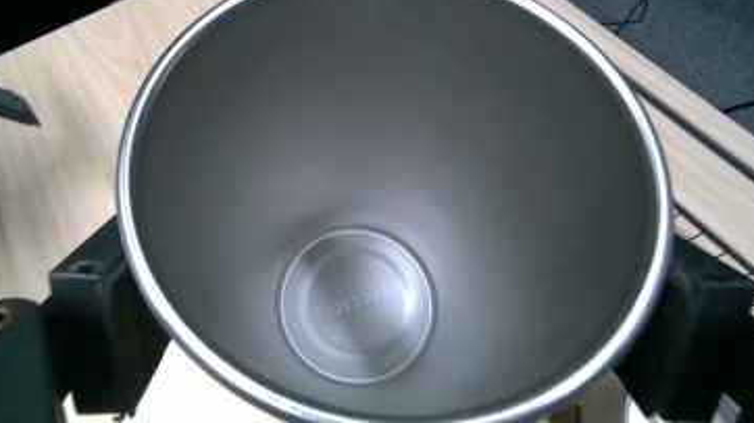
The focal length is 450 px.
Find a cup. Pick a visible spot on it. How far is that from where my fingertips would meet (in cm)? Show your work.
Where the fingertips would meet: pixel (362, 199), depth ≈ 11.2 cm
Cup: pixel (394, 196), depth ≈ 12.6 cm
Ahead = object depth - fingertip depth = 12.6 - 11.2 = 1.4 cm
Right of the fingertips ≈ 1.0 cm
Down from the fingertips ≈ 0.0 cm
Distance = √(ahead² + right² + down²) = √(1.4² + 1.0² + 0.0²) = 1.7 cm
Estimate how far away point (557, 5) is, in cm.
39.4
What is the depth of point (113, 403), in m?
0.070
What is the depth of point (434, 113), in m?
0.096
